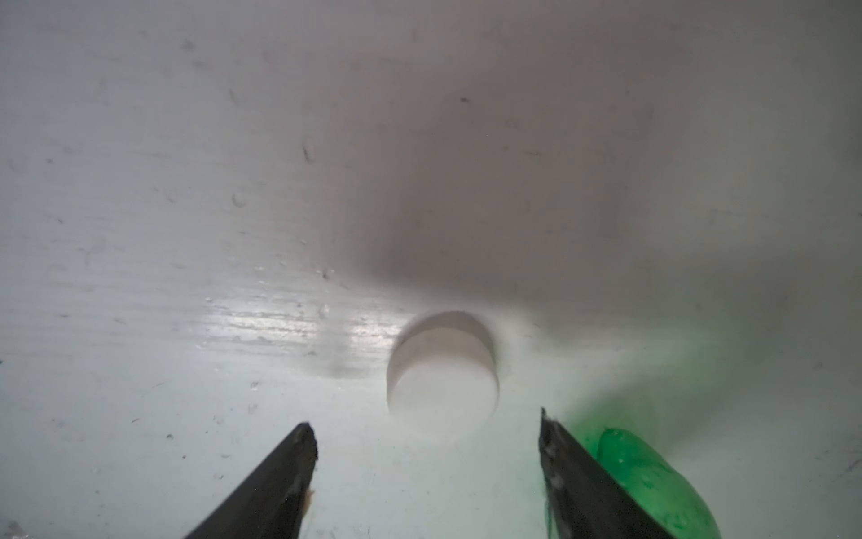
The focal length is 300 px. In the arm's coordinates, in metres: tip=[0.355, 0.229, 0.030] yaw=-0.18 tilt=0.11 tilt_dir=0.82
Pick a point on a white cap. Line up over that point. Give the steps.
White cap: pixel (443, 374)
Going straight down, the gripper lands at: (428, 402)
Offset right in the picture ~ 0.005 m
Offset up in the picture ~ 0.011 m
Picture right, in the arm's axes = (cos(yaw), sin(yaw)) = (cos(-0.18), sin(-0.18)) = (0.984, -0.179)
Picture up, in the arm's axes = (-sin(yaw), cos(yaw)) = (0.179, 0.984)
Move = offset right * picture right + offset up * picture up = 0.005 * (0.984, -0.179) + 0.011 * (0.179, 0.984) = (0.007, 0.010) m
Goal = tip + move = (0.355, 0.229) + (0.007, 0.010) = (0.362, 0.239) m
Distance to move = sqrt(0.007**2 + 0.010**2) = 0.012 m
Lined up already (within 0.02 m)? 0.012 < 0.02, so yes
